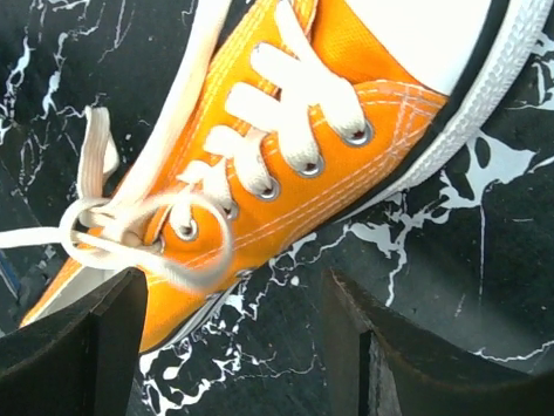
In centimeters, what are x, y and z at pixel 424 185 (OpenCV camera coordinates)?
(5.3, -0.8, 18.4)

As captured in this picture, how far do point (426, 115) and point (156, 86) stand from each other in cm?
15.2

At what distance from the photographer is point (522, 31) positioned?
12.9 cm

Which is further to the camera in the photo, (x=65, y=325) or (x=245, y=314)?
(x=245, y=314)

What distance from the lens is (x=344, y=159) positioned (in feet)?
0.50

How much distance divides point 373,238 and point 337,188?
49mm

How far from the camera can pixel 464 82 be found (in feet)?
0.44

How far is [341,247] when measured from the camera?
20.7 cm

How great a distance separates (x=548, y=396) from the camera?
0.04 m

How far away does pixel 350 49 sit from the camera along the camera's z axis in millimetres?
143

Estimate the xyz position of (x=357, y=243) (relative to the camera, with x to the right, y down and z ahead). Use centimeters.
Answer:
(3.2, 1.4, 20.3)

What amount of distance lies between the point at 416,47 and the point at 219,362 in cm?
18.8

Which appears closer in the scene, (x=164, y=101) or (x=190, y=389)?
(x=164, y=101)

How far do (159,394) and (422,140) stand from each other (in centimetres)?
22.6

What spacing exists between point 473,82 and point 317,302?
11.7cm

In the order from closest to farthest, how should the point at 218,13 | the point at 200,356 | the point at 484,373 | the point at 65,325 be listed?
1. the point at 484,373
2. the point at 65,325
3. the point at 218,13
4. the point at 200,356

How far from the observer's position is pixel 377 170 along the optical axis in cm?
15.3

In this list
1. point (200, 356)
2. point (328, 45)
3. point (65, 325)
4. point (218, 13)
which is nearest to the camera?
point (65, 325)

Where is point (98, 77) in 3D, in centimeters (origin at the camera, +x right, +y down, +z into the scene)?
(-9.7, -7.1, 27.3)

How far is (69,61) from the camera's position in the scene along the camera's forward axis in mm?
286

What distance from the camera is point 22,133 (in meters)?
0.33

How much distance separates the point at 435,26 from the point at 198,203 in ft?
0.29

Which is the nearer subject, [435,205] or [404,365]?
[404,365]
